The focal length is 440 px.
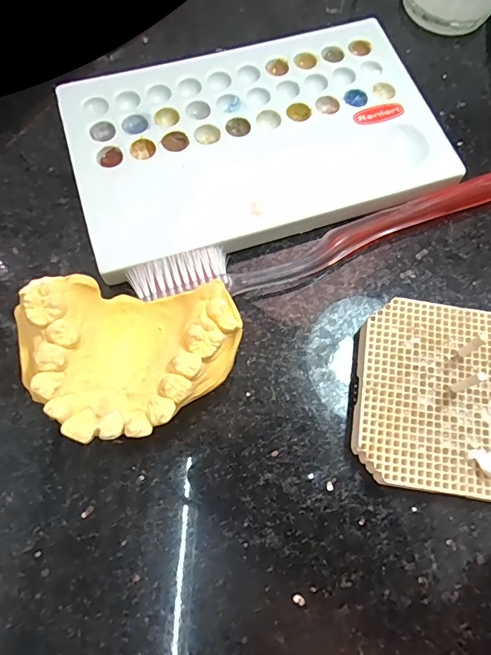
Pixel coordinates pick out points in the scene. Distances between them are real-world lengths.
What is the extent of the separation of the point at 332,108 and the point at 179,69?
0.228 feet

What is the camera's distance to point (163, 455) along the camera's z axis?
152 mm

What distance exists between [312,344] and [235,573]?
0.268 feet

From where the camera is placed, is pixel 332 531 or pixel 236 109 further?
pixel 236 109

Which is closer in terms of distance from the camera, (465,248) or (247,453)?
(247,453)

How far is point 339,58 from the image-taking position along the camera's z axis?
20.2cm

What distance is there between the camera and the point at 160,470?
0.150 metres

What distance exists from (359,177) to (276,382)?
91 mm

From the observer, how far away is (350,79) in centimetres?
19.9

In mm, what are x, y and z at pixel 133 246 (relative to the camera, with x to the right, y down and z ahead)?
(-42, -30, 166)

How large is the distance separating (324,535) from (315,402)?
0.044 meters

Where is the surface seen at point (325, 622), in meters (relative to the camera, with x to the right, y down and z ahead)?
(0.025, 0.091, 0.137)

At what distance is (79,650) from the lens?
0.132 metres

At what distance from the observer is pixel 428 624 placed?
0.138 metres

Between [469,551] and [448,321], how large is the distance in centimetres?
7.8

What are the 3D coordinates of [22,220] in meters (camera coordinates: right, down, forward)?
(-0.090, -0.043, 0.180)

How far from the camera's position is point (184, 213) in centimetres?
17.2

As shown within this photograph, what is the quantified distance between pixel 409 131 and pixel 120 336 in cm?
14.8

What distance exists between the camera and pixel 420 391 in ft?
0.502

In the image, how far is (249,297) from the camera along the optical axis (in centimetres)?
17.4

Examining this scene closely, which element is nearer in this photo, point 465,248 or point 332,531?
point 332,531
